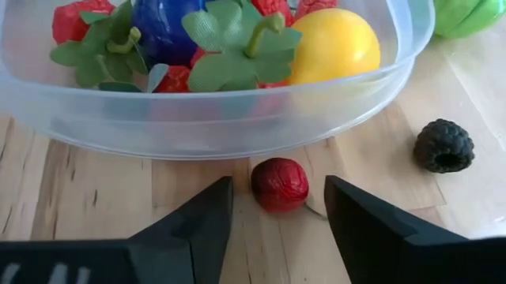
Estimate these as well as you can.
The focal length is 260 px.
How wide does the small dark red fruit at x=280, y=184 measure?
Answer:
roughly 2.2 cm
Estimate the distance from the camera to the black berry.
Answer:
Maybe 11.4 cm.
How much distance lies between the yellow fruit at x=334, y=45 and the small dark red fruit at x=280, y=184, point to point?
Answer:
Roughly 5.5 cm in a straight line.
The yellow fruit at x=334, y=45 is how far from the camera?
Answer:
9.3 cm, roughly.
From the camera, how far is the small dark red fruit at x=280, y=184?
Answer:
9.8 cm.
